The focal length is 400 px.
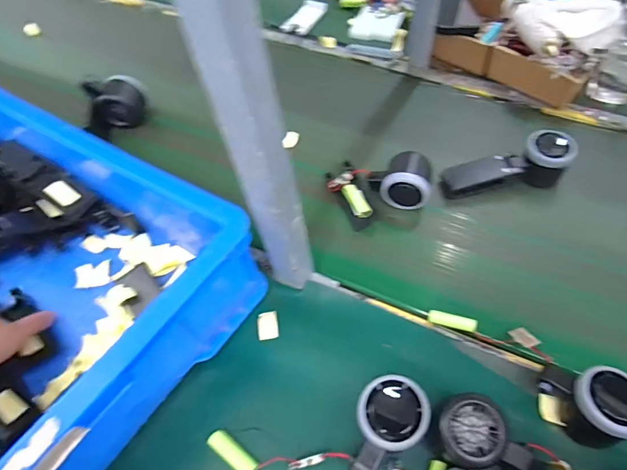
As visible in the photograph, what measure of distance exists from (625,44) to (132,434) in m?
0.794

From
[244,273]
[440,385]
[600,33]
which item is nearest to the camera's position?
[440,385]

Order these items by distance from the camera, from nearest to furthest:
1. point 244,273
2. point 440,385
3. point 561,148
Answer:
point 440,385, point 244,273, point 561,148

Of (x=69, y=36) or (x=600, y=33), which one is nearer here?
(x=600, y=33)

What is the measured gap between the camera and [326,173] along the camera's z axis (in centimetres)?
56.3

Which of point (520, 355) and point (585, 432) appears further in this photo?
point (520, 355)

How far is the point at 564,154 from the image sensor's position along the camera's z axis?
482 mm

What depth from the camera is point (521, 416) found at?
352 mm

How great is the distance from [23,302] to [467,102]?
25.62 inches

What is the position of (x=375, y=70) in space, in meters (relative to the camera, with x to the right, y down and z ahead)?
(0.110, -0.280, 0.696)

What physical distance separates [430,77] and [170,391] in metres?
0.595

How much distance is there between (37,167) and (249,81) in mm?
391

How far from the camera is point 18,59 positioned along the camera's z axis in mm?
875

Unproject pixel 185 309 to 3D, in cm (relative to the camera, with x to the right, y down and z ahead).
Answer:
(-10.1, 6.1, 33.8)

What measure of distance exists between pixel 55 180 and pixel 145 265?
6.25 inches

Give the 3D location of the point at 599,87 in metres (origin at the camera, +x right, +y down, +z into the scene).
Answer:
(0.454, -0.233, 0.600)

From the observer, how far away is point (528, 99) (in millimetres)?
606

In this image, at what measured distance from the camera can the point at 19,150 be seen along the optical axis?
1.793 ft

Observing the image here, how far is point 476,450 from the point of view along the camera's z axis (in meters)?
0.302

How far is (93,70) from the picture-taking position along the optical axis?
0.921 meters

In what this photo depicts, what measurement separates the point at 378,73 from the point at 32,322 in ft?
1.941

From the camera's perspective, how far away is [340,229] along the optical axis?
1.702 feet
